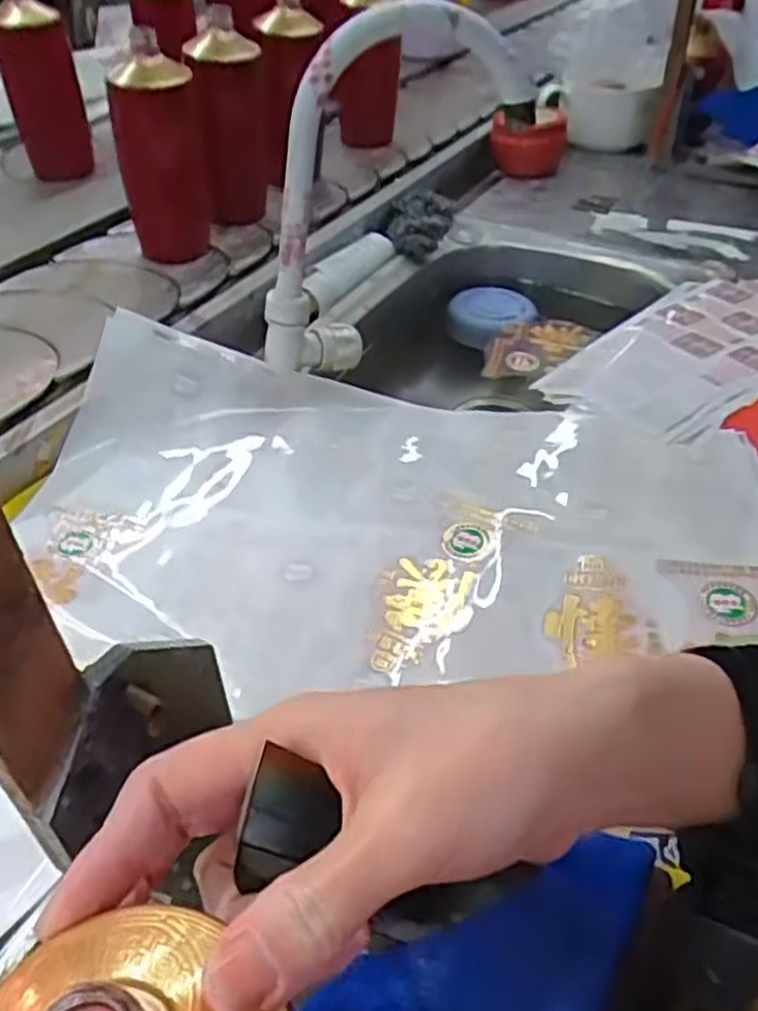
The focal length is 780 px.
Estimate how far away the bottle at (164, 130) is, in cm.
77.7
